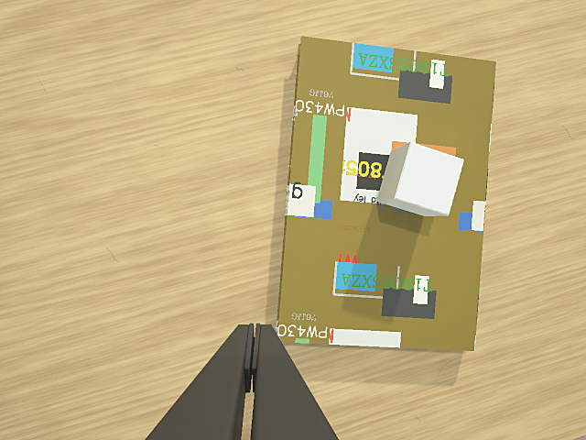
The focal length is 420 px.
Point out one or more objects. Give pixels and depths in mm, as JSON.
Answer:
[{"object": "book", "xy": [362, 240], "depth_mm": 245}, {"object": "cube", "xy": [420, 180], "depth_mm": 218}]

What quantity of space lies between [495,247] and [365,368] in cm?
11.1

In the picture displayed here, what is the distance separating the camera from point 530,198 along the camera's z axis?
271 mm

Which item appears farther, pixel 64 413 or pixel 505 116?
pixel 505 116

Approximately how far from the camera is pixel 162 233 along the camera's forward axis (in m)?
0.244

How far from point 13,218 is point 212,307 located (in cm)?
12.0

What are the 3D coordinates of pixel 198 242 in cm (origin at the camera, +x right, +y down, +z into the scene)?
(-5.5, 1.3, 24.6)

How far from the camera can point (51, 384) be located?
237 mm

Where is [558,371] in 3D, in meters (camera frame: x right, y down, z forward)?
(0.170, 0.097, 0.273)

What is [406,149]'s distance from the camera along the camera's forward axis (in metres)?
0.220

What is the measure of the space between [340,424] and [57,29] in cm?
28.1

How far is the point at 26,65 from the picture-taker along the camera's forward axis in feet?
0.773

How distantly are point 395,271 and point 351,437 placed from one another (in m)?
0.105

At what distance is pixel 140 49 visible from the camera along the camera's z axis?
24.3 cm

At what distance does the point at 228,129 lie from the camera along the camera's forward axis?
24.9cm

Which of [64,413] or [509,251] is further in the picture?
[509,251]

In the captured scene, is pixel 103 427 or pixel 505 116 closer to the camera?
pixel 103 427

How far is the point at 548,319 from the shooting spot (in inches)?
10.71
